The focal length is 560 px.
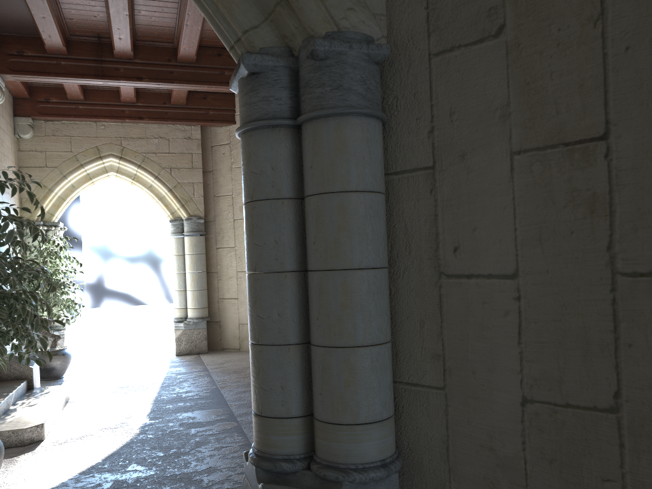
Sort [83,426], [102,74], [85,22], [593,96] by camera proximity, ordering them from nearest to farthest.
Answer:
[593,96] < [83,426] < [85,22] < [102,74]

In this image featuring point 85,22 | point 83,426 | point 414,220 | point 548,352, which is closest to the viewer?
point 548,352

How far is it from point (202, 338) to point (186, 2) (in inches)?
163

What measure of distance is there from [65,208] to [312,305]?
20.3 ft

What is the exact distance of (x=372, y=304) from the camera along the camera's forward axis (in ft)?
5.58

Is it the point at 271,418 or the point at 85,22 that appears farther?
the point at 85,22

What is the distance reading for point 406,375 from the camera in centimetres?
183

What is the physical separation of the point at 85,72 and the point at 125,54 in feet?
1.36

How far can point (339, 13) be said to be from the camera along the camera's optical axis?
1701 mm

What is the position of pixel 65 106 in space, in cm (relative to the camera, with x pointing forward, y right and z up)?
(667, -308, 194)

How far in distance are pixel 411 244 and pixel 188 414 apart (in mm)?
2991

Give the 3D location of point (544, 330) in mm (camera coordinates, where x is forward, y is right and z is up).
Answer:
(1506, 584, -160)

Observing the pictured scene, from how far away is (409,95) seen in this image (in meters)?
1.78

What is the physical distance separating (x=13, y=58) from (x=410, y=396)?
5158mm

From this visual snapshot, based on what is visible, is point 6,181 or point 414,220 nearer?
point 414,220

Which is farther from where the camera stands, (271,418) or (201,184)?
(201,184)

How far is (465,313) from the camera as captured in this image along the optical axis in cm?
167

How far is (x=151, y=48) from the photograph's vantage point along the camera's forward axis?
5.54 meters

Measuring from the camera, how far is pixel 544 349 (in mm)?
1508

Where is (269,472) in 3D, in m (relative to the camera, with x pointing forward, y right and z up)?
(1.81, -0.18, -0.65)

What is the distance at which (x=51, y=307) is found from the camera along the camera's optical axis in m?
5.58

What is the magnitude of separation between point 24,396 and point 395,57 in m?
4.16

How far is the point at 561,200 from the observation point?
1.46 m
